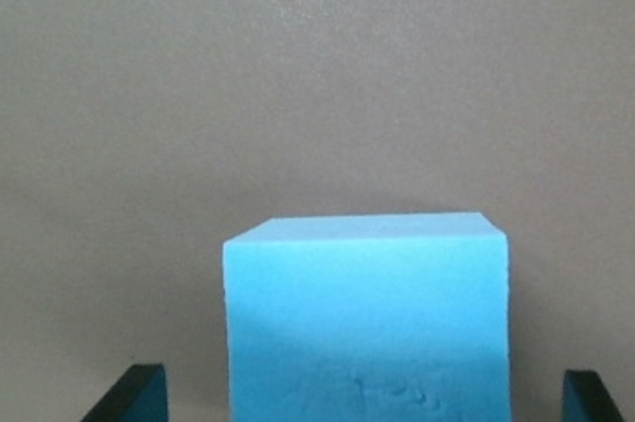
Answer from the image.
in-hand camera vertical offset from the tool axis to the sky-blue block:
Up: 2 centimeters.
